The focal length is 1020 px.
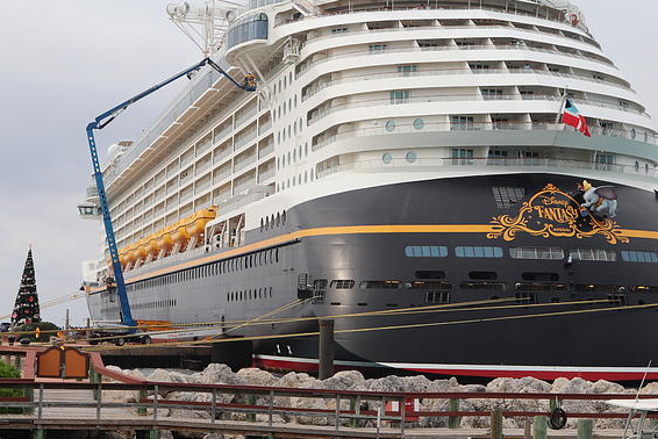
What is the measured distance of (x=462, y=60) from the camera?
113ft

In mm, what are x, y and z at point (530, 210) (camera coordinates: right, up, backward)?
(6126, 268, -31124)

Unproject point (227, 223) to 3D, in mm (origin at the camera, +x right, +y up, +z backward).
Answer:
(-4455, -176, -44498)

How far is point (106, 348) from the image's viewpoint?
3895cm

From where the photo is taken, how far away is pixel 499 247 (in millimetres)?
30438

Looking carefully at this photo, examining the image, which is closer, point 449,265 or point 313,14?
point 449,265

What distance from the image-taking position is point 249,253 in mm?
38797

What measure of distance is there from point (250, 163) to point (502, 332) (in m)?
19.0

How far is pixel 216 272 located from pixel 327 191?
12.6 metres

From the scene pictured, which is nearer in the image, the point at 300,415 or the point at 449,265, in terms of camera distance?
the point at 300,415

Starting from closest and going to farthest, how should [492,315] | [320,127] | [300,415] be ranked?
[300,415] → [492,315] → [320,127]

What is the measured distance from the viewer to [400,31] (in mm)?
36217

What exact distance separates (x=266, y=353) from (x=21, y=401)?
16313 mm

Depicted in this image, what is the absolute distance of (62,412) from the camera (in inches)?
878

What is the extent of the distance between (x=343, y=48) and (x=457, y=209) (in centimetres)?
921

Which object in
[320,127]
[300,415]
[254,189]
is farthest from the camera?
[254,189]

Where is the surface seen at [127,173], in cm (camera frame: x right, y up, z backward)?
(-1509, 344, -7578)

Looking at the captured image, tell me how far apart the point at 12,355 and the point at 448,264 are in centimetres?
1966

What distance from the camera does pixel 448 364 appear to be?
99.1ft

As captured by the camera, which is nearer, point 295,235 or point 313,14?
point 295,235

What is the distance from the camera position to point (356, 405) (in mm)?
22060

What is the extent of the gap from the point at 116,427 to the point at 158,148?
153 feet

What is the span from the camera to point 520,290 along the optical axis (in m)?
30.2
